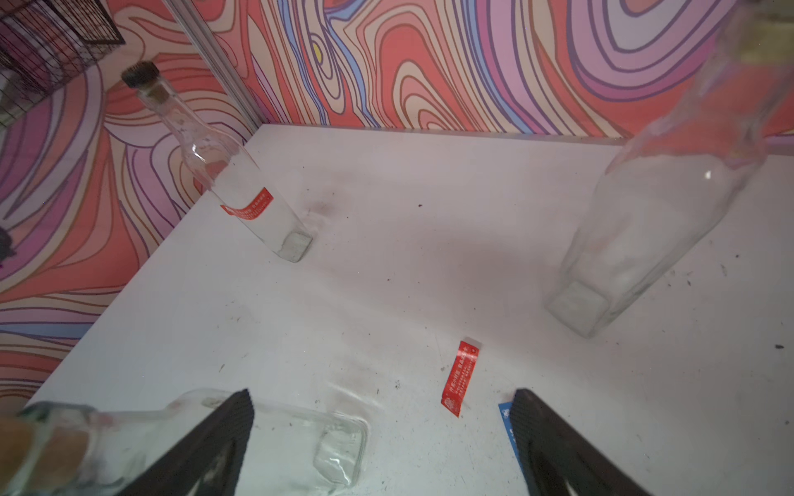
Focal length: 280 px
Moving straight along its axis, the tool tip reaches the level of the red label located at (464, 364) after 15.6 centimeters.
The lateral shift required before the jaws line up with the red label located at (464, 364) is 8.7 centimeters to the right.
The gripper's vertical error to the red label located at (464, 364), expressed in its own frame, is 15.4 centimeters down.
